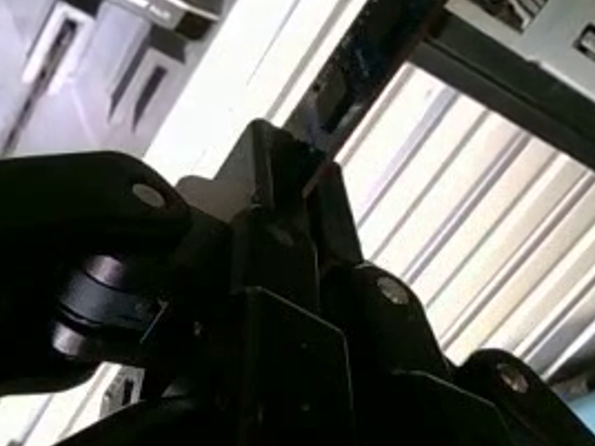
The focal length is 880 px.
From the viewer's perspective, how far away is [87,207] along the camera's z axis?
10.0 centimetres

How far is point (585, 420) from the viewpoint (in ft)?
1.40

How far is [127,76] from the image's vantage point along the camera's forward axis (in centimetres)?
33.4

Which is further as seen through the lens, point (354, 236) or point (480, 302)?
point (480, 302)

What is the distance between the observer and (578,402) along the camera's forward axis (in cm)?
42.5

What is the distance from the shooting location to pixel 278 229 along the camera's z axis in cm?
11.9

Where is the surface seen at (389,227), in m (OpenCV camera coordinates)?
(0.041, 0.002, 0.397)

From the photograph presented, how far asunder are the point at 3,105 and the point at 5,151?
21mm

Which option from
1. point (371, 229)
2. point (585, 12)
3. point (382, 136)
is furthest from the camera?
point (371, 229)

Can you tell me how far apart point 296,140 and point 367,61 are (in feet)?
0.06

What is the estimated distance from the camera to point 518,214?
40.0 cm

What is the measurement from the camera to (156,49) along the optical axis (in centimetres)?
31.5

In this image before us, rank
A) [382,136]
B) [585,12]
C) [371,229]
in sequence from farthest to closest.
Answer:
[371,229], [382,136], [585,12]

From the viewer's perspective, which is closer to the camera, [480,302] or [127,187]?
[127,187]

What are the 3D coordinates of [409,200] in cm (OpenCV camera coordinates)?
(4.9, -1.0, 39.0)

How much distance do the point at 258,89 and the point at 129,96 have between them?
0.05 m

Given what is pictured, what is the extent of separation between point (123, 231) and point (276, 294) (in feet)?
0.06

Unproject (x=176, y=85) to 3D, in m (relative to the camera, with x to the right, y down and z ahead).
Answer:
(-0.049, -0.055, 0.349)

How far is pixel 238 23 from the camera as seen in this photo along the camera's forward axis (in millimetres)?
339

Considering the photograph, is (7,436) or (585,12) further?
(7,436)

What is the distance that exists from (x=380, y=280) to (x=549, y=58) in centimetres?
7.4

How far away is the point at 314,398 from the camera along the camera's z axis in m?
0.09
